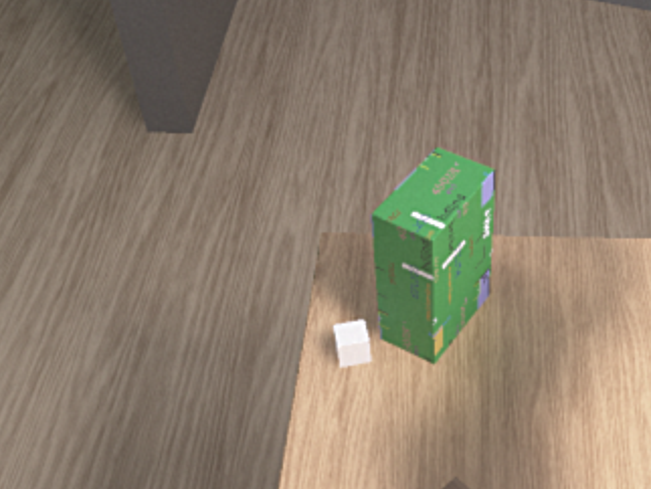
Q1. Measure the straight-line distance from the block seen at <352, 342> to point <429, 300>.
A. 1.1 inches
B. 1.9 inches
C. 6.3 inches
D. 3.5 inches
A1. D. 3.5 inches

Q2. How far is the box seen at <433, 253> from me, looking through this camera?
A. 16.6 inches
B. 29.9 inches
C. 9.2 inches
D. 5.1 inches
A2. B. 29.9 inches

Q3. Which one's nearer, point <419, 219> or point <607, 308>?
A. point <607, 308>
B. point <419, 219>
A3. B. point <419, 219>

Q4. Let me know the depth of the block seen at <352, 342>.
A. 138.0 inches
B. 33.3 inches
C. 67.8 inches
A4. B. 33.3 inches

Q5. Where along the depth axis is point <106, 463>, counting from the camera?
A. 126.0 inches
B. 74.6 inches
A5. B. 74.6 inches

Q6. I'd like the distance from the camera to point <399, 203>.
A. 30.8 inches
B. 215.2 inches
C. 112.5 inches
D. 58.8 inches
A6. A. 30.8 inches

Q7. Tell me the distance from the viewpoint to point <241, 194>.
A. 95.5 inches
B. 136.1 inches
C. 193.9 inches
A7. A. 95.5 inches

